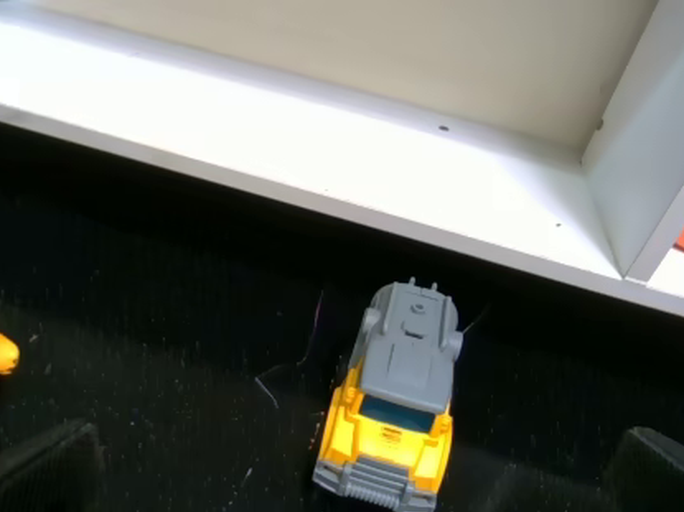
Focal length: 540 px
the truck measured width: 51 millimetres
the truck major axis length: 110 millimetres
